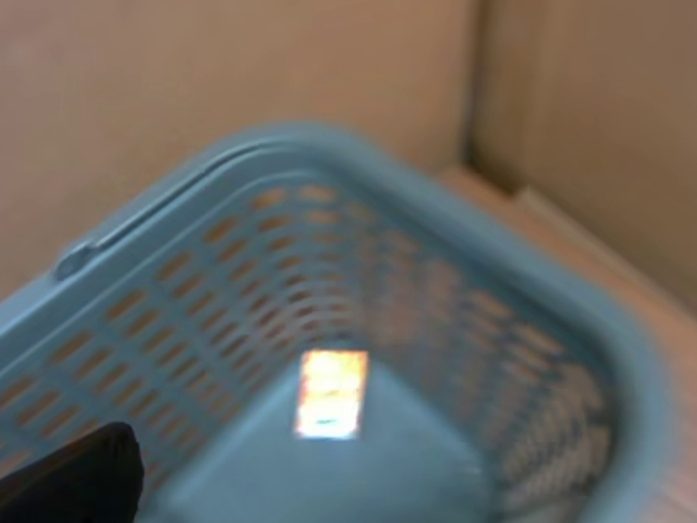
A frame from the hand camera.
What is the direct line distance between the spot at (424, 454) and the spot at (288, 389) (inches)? 5.4 in.
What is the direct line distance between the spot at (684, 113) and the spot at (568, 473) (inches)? 12.9 in.
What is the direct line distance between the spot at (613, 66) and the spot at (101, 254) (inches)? 17.3 in.
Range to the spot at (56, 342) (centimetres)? 32.3 cm.
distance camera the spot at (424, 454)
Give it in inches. 18.7 in.
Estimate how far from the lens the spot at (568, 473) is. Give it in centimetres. 30.5 cm.
